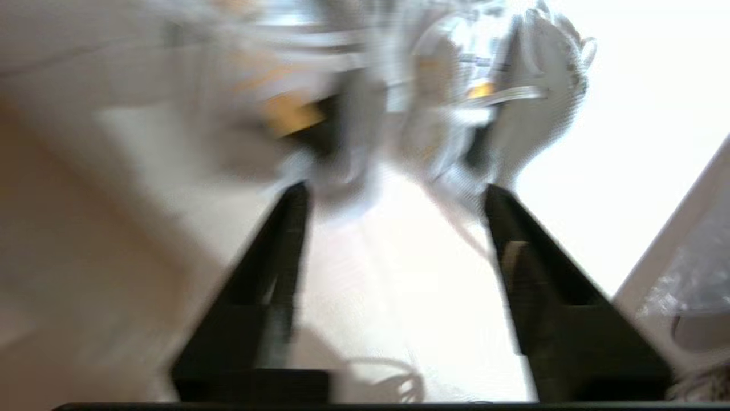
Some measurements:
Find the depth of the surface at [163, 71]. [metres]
0.231 metres
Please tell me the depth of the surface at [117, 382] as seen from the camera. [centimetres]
40.4 centimetres
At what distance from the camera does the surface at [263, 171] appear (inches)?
10.4 inches
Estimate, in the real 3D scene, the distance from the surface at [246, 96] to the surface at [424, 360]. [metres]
0.434 metres
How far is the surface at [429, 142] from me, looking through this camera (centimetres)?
25.5 centimetres
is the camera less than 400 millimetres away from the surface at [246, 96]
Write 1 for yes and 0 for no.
1
